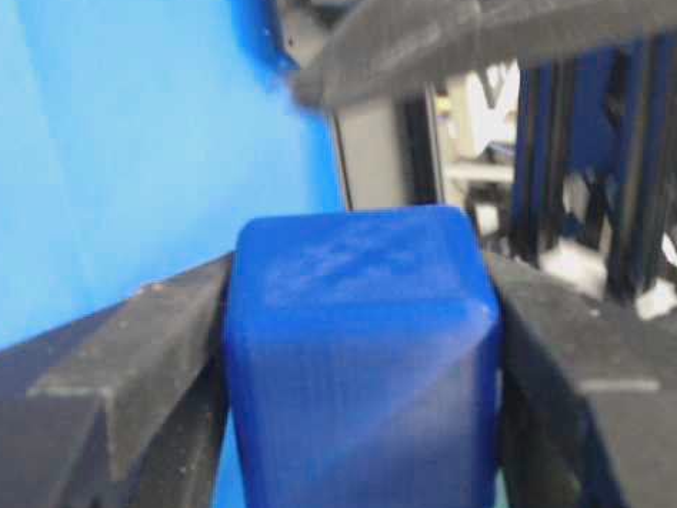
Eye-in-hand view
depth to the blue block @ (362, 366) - 12.3 centimetres
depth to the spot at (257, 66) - 54.5 centimetres
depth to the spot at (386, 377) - 12.4 centimetres
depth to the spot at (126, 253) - 46.8 centimetres
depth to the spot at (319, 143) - 61.2 centimetres
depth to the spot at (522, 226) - 26.8 centimetres
